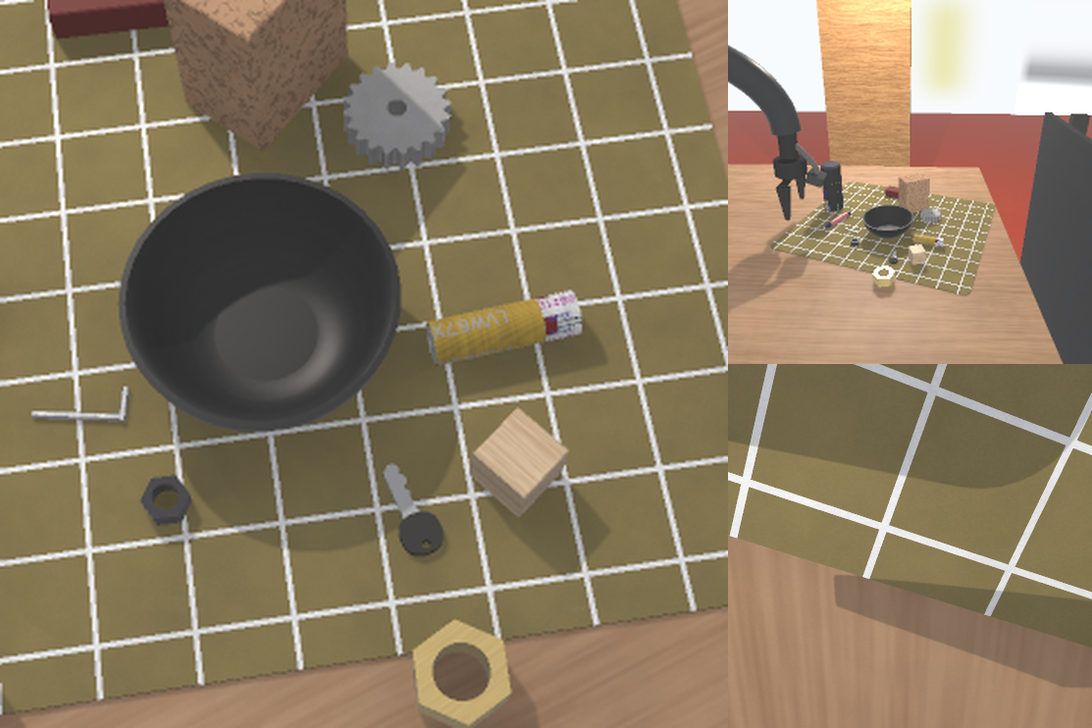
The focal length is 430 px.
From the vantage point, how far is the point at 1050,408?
0.120 meters

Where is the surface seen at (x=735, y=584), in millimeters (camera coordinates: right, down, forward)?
(-58, 13, 143)

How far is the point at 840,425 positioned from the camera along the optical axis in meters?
0.121

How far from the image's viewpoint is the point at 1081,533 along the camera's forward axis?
135 mm

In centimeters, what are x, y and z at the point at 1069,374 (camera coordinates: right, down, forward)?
(4.4, -4.8, 11.6)

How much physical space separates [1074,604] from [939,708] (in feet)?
0.212

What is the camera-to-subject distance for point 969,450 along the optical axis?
12.4 centimetres

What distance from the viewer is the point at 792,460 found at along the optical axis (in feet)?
0.411

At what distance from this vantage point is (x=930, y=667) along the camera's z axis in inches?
6.19

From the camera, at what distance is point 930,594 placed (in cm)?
14.3

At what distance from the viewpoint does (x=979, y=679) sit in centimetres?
16.0

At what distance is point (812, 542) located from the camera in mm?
135

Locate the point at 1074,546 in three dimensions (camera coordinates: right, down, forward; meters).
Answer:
(0.053, 0.000, 0.137)

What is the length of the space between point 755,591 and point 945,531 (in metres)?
0.067
